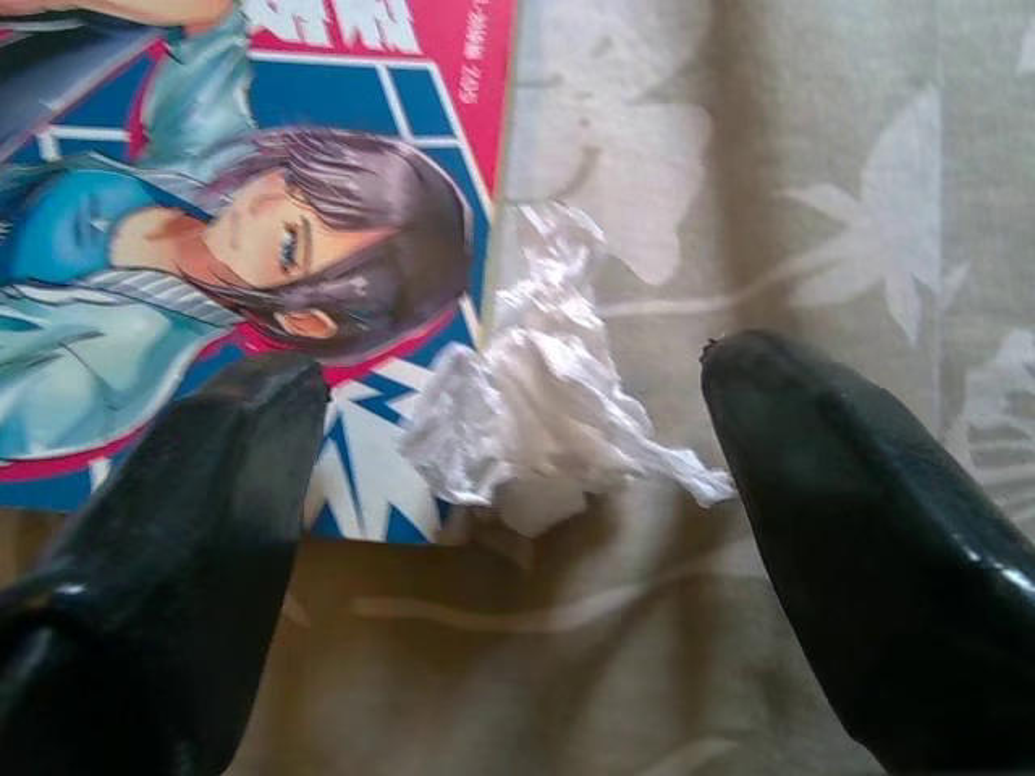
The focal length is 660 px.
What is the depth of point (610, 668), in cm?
11.6
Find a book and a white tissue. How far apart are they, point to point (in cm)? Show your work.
Book: pixel (253, 177), depth ≈ 12.5 cm
White tissue: pixel (534, 413), depth ≈ 10.6 cm
Gap across the image ≈ 6.9 cm
Depth gap = 12.5 - 10.6 = 1.9 cm
Total distance = √(gap across the image² + depth gap²) = √(6.9² + 1.9²) = 7.2 cm
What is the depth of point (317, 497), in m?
0.110
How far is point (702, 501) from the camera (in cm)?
11.1
